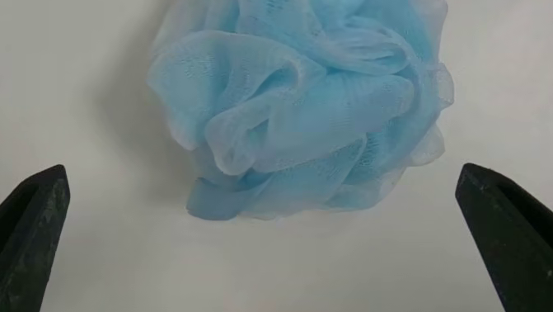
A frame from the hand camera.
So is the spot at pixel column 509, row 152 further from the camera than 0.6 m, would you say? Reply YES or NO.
NO

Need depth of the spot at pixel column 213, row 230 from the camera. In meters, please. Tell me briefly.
Roughly 0.323 m.

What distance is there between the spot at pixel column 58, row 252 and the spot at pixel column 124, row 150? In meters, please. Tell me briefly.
Around 0.078 m, point to point.

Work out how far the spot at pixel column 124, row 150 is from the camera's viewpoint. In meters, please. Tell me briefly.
Approximately 0.318 m.

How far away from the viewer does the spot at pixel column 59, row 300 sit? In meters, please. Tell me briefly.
It's about 0.323 m away.

